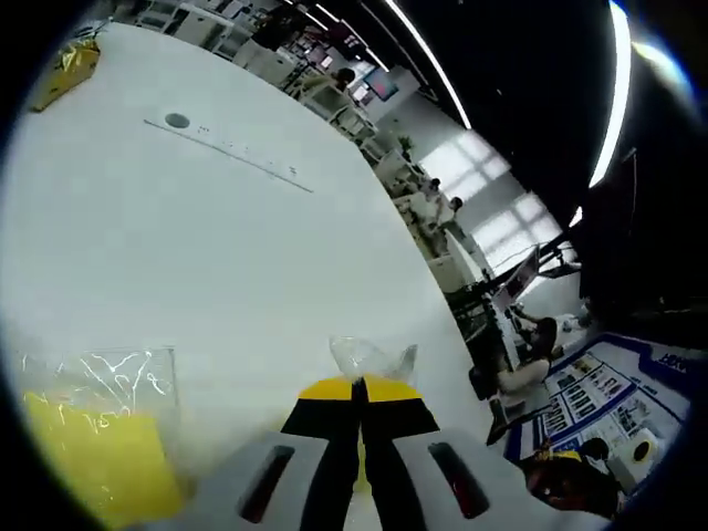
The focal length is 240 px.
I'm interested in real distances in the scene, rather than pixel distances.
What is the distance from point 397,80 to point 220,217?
6.833 meters

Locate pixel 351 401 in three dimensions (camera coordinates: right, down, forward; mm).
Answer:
(-3, 52, 80)

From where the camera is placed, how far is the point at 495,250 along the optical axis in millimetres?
4104

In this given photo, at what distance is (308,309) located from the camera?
22.8 centimetres

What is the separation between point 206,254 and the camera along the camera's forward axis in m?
0.166

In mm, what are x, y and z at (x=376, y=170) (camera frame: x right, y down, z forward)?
(318, -1653, 3833)

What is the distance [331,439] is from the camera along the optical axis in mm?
56

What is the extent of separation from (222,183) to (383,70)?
357.1cm

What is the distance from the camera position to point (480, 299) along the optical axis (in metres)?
0.729

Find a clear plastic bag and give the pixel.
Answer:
(370, 357)

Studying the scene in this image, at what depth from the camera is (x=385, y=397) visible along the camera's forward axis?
7.8cm

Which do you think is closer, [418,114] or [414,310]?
[414,310]

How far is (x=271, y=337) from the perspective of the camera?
17.6 cm

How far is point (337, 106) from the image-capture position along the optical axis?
2.189 metres

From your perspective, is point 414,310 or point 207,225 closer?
point 207,225

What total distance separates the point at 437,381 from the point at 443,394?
1.06 inches

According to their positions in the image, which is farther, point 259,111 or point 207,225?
point 259,111

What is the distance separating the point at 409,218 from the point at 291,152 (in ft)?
12.190
